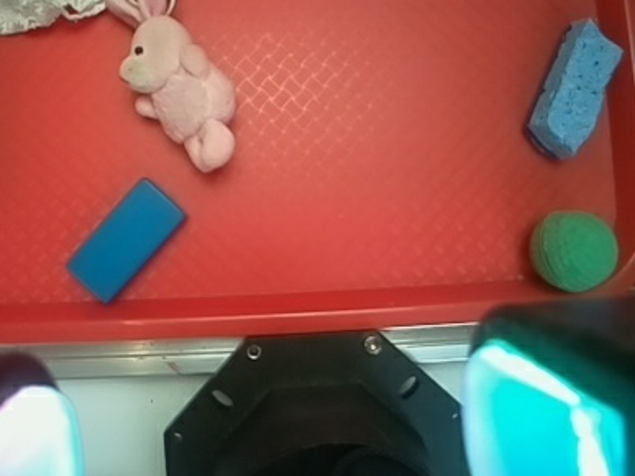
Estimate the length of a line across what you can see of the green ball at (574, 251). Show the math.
Real size: about 4.3 cm
Endpoints: (532, 251), (619, 251)
Size in the image = 619 - 532 = 87 px
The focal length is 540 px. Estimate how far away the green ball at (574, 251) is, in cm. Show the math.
Depth = focal length * real size / size in the image = 540 * 4.3 / 87 = 26.7 cm
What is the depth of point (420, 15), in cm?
30.5
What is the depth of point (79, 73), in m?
0.30
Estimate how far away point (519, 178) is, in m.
0.30
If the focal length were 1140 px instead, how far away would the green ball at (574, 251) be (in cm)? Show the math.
Depth = focal length * real size / size in the image = 1140 * 4.3 / 87 = 56.3 cm
